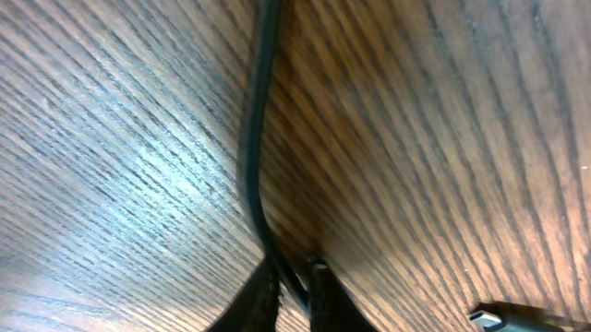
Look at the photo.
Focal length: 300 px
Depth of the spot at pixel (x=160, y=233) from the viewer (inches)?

approx. 3.4 in

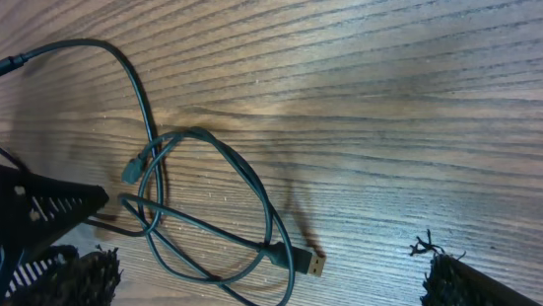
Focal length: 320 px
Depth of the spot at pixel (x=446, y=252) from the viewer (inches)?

approx. 7.1 in

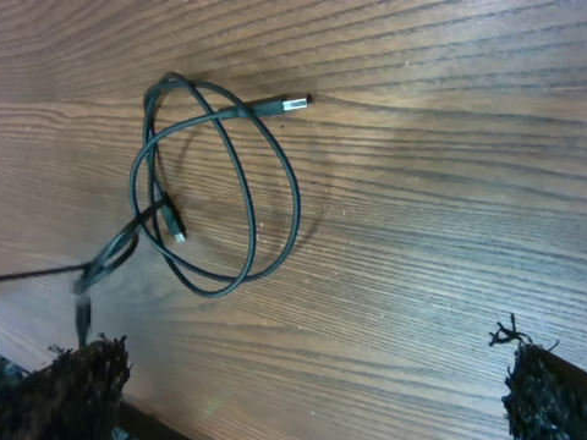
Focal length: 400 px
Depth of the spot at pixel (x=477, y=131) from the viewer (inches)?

approx. 6.9 in

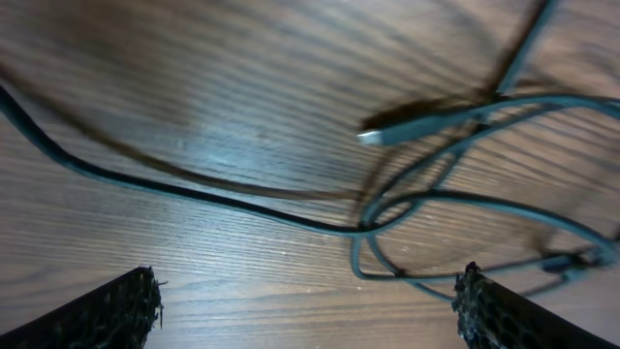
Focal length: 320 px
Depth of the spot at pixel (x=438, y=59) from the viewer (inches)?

approx. 4.3 in

